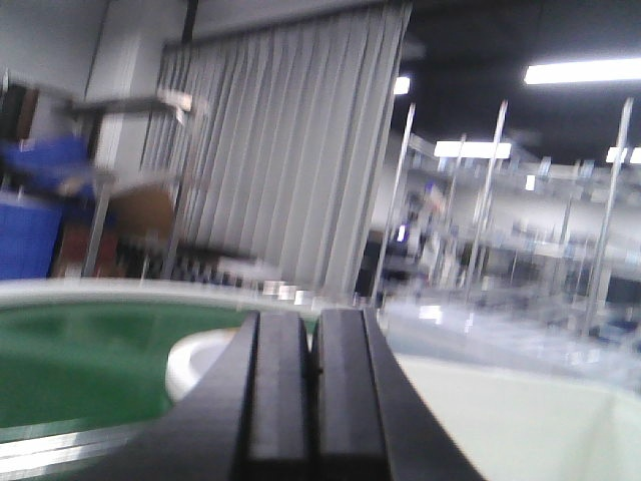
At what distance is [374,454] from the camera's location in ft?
0.240

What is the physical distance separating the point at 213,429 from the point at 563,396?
1.940ft

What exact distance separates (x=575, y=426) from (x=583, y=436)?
0.052 ft

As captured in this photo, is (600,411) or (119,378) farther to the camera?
(119,378)

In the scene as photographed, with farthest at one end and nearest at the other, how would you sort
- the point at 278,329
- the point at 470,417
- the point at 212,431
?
1. the point at 470,417
2. the point at 278,329
3. the point at 212,431

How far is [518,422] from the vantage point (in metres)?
0.545

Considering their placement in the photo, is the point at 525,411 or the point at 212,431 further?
the point at 525,411

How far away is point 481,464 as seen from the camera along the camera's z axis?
53.6 cm

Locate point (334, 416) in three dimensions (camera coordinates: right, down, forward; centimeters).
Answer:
(0.4, 3.2, 8.1)

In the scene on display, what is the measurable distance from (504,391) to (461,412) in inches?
2.15

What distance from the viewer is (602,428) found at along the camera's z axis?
564 millimetres

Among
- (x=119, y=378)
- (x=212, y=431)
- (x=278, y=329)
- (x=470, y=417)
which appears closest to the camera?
(x=212, y=431)

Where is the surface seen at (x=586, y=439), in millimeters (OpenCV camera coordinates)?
(314, 247, 561)

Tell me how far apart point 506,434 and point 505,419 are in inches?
0.63

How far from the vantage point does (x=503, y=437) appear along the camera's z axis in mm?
541

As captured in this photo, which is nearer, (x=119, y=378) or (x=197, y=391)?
(x=197, y=391)

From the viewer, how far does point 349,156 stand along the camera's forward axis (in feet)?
9.935

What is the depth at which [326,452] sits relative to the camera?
0.245 ft

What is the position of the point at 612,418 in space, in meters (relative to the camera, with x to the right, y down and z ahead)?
(0.345, 0.225, 0.565)

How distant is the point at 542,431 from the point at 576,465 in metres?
0.060

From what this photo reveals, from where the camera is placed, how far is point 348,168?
3.019 metres

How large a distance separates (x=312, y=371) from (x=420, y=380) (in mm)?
474

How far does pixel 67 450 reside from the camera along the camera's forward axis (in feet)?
1.875
